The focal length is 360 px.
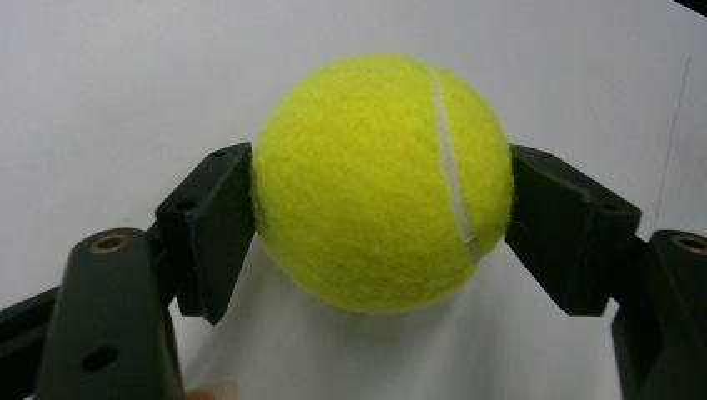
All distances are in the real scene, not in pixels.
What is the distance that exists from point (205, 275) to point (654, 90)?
0.247 meters

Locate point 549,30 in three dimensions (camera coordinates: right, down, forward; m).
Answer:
(0.113, -0.098, 0.207)

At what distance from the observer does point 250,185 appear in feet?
0.325

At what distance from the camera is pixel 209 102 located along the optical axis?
13.9 centimetres

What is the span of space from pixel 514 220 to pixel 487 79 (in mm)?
102

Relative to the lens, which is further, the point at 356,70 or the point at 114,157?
the point at 114,157

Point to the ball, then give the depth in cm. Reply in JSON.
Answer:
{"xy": [382, 180], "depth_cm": 7.4}

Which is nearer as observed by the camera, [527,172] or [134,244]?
[134,244]

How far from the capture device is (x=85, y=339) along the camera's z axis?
0.168ft

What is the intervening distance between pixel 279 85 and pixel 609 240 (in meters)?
0.125

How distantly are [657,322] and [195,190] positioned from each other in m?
0.095

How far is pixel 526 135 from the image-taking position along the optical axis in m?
0.165

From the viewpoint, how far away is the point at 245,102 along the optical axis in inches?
5.61

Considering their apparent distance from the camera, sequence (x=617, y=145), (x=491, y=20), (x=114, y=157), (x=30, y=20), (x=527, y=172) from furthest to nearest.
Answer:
(x=491, y=20) > (x=617, y=145) > (x=30, y=20) > (x=114, y=157) > (x=527, y=172)

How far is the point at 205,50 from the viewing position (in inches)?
5.96

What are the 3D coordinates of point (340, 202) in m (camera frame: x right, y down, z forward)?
(-0.003, 0.000, 0.076)

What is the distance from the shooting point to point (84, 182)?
4.59 inches

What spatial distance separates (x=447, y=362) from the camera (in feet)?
0.365
